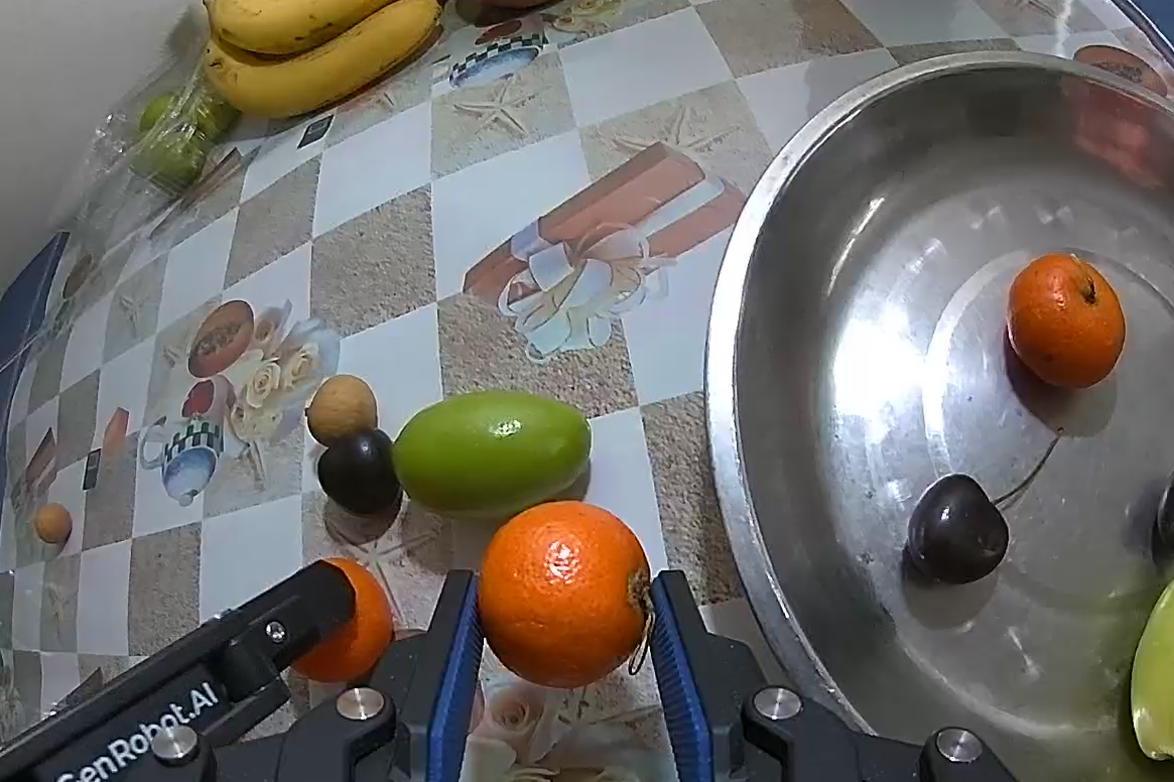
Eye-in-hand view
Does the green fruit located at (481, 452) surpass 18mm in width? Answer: yep
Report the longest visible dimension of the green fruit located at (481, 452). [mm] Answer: From one end to the other, the green fruit located at (481, 452) is roughly 56mm.
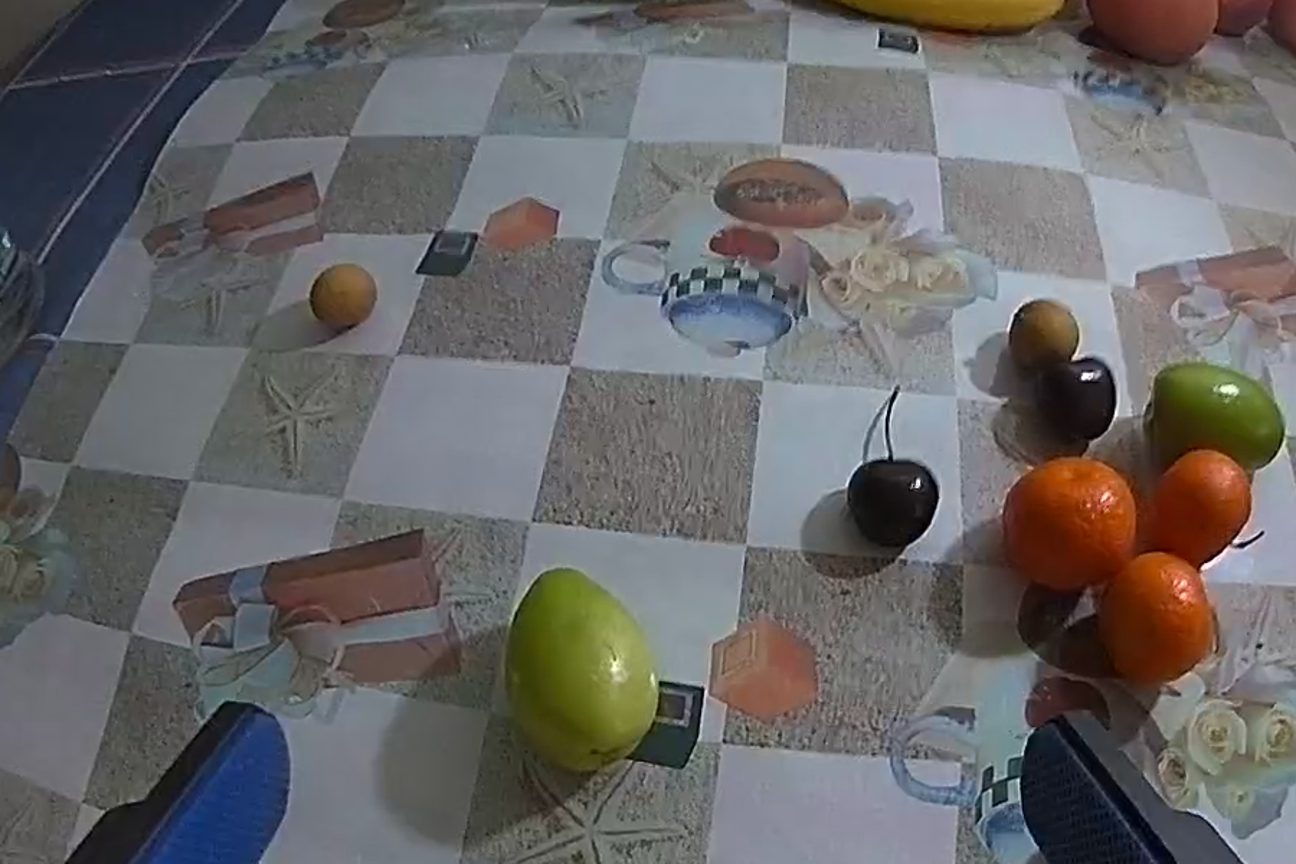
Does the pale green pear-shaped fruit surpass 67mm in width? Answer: nope
